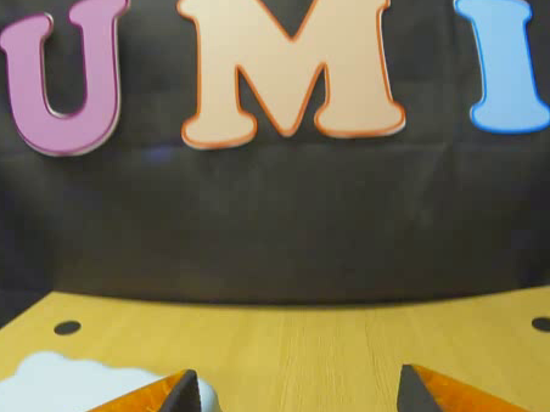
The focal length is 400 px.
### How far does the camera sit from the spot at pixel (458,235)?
63.0 centimetres.

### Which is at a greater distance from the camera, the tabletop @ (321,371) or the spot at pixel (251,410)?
The tabletop @ (321,371).

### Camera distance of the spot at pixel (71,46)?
55.6 centimetres.

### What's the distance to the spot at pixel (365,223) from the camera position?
63.1 centimetres.

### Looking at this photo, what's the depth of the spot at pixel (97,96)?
57.5 centimetres.

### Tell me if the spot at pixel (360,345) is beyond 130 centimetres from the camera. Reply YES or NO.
NO.

